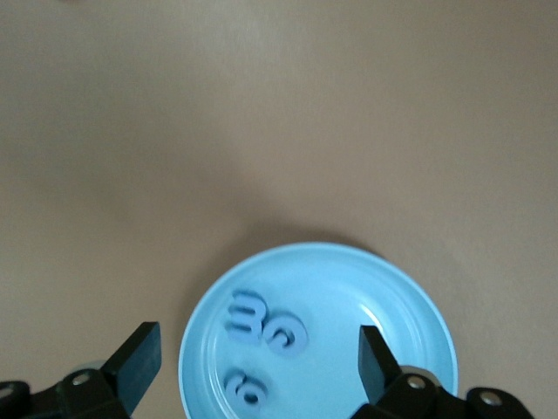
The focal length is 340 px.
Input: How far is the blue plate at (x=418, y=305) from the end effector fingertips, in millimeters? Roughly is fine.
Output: approximately 127 millimeters
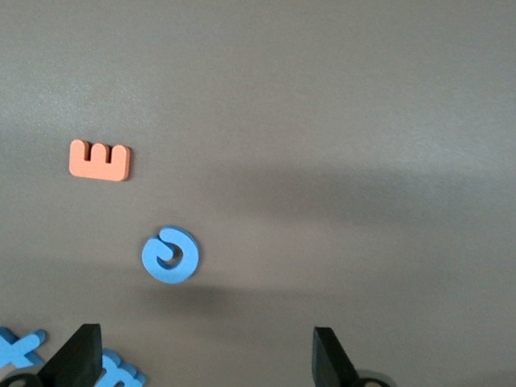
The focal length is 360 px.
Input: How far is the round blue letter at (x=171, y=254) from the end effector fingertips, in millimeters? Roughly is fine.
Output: approximately 61 millimeters
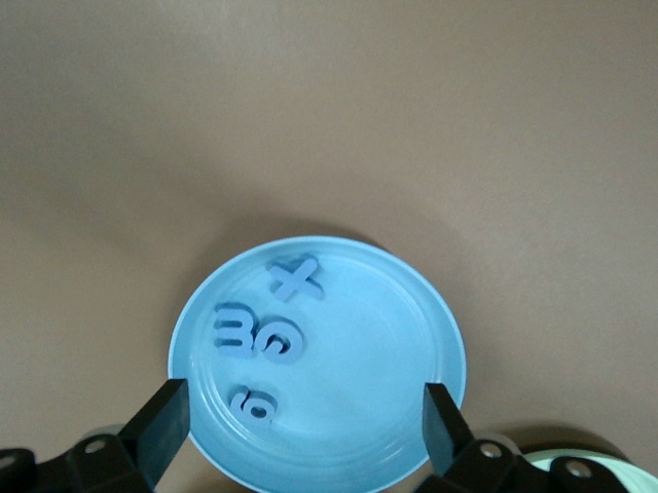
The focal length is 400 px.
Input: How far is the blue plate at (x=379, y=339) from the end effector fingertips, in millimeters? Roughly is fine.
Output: approximately 123 millimeters
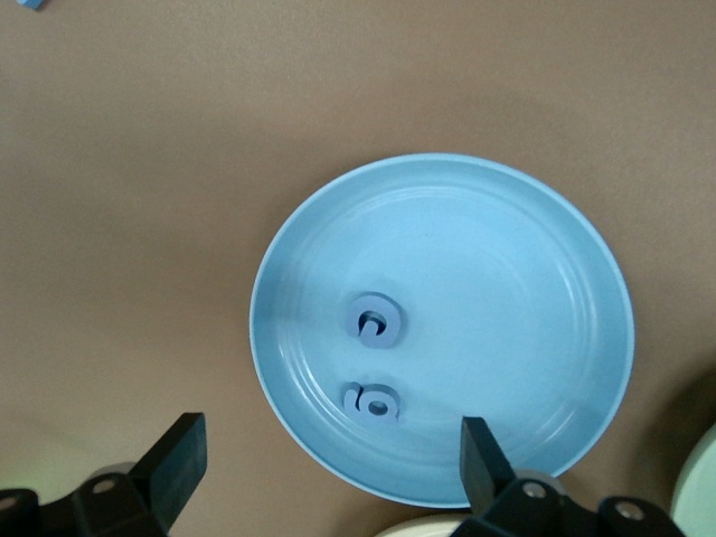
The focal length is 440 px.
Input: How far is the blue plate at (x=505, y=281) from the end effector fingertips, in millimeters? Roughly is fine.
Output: approximately 124 millimeters
